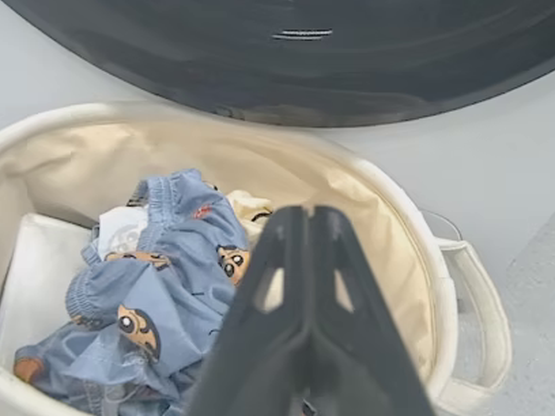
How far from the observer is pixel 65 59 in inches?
19.66

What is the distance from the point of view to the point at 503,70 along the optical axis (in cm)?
43.1

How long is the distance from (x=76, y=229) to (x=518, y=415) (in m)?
0.466

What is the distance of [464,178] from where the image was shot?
56.3 centimetres

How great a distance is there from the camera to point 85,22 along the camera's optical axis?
0.435 metres

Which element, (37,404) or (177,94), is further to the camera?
(177,94)

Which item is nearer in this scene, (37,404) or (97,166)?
(37,404)

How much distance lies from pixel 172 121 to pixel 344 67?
0.475 ft

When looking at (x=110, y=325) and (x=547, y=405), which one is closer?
(x=110, y=325)

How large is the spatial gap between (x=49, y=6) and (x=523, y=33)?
0.996 ft

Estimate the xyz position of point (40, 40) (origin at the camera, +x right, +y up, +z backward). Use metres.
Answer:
(-0.169, 0.121, -0.490)

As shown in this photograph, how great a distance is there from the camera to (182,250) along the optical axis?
0.414m

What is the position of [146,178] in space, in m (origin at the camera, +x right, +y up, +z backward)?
(-0.100, 0.022, -0.529)

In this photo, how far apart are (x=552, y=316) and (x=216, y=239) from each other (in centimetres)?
50.9

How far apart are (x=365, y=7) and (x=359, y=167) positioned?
0.129 metres

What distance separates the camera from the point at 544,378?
2.286ft

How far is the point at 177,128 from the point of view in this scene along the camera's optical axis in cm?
51.7

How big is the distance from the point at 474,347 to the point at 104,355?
1.508ft

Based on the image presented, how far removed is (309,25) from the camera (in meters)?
0.441

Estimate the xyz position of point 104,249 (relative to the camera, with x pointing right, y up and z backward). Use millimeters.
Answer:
(-116, -29, -463)

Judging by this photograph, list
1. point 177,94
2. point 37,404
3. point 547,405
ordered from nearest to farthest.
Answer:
point 37,404 < point 177,94 < point 547,405

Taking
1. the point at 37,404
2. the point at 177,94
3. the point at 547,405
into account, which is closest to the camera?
the point at 37,404

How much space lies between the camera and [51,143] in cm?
48.4
